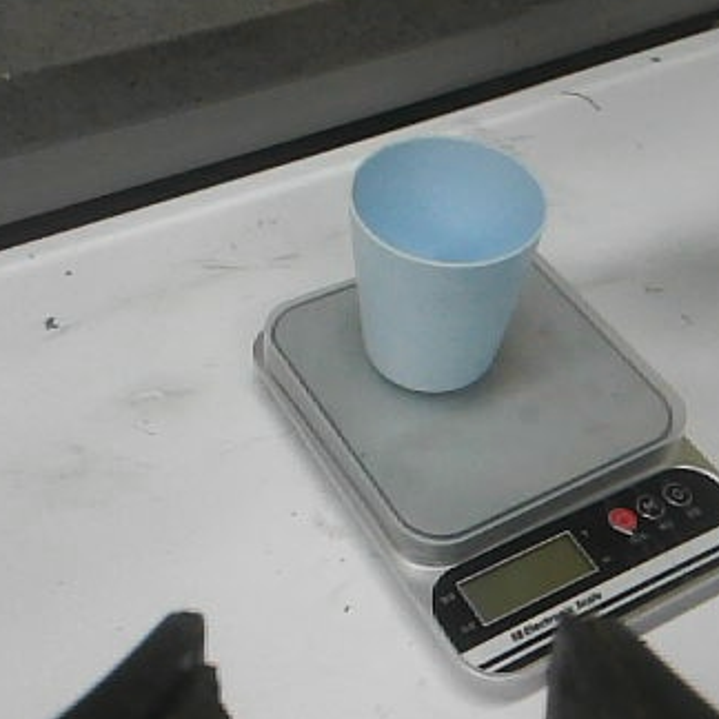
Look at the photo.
Input: Tell me the width of the pale blue cup @ (449,211) in the real world.
Output: roughly 6.4 centimetres
Input: Could you tell me how long the pale blue cup @ (449,211) is in the real world?
Output: roughly 9.9 centimetres
Input: Depth of the scale @ (533,495) from the viewer?
Output: roughly 42.8 centimetres
